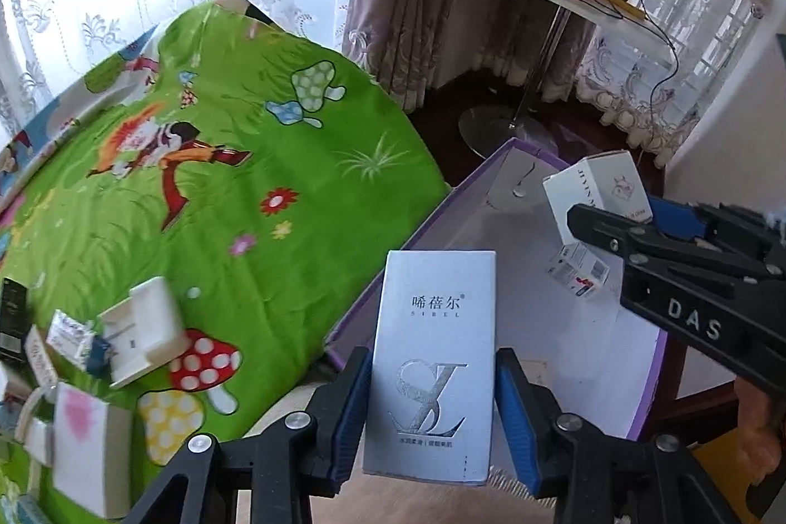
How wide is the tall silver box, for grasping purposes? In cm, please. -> 4.0
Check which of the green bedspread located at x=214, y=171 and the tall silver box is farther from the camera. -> green bedspread
